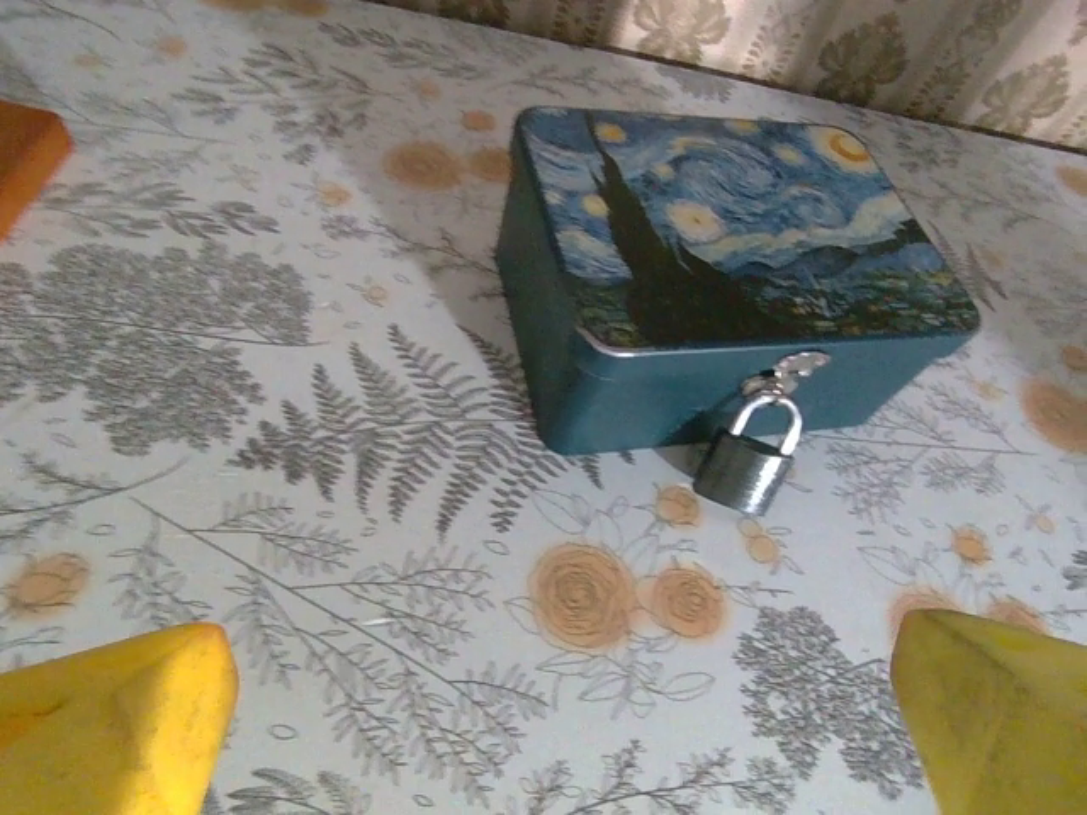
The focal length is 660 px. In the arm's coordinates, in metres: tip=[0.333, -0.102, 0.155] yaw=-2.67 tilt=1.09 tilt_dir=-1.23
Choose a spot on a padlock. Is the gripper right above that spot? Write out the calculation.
Padlock: at (741, 471)
Spot straight below the gripper: (456, 775)
Gap right in the picture ~ 0.102 m
Gap up in the picture ~ 0.105 m
Picture right, in the arm's axes = (cos(yaw), sin(yaw)) = (cos(-2.67), sin(-2.67)) = (-0.891, -0.454)
Picture up, in the arm's axes = (-sin(yaw), cos(yaw)) = (0.454, -0.891)
Move = gap right * picture right + gap up * picture up = 0.102 * (-0.891, -0.454) + 0.105 * (0.454, -0.891) = (-0.043, -0.140) m
Target = tip + move = (0.333, -0.102) + (-0.043, -0.140) = (0.290, -0.242) m
Distance to move = sqrt((-0.043)**2 + (-0.140)**2) = 0.146 m
Lined up (within 0.02 m)? 0.146 >= 0.02, so no
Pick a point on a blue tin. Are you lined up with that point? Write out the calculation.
Blue tin: at (676, 253)
Spot straight below the gripper: (456, 775)
Gap right in the picture ~ 0.060 m
Gap up in the picture ~ 0.161 m
Picture right, in the arm's axes = (cos(yaw), sin(yaw)) = (cos(-2.67), sin(-2.67)) = (-0.891, -0.454)
Picture up, in the arm's axes = (-sin(yaw), cos(yaw)) = (0.454, -0.891)
Move = gap right * picture right + gap up * picture up = 0.060 * (-0.891, -0.454) + 0.161 * (0.454, -0.891) = (0.020, -0.171) m
Target = tip + move = (0.333, -0.102) + (0.020, -0.171) = (0.353, -0.273) m
Distance to move = sqrt(0.020**2 + (-0.171)**2) = 0.172 m
Lined up (within 0.02 m)? 0.172 >= 0.02, so no
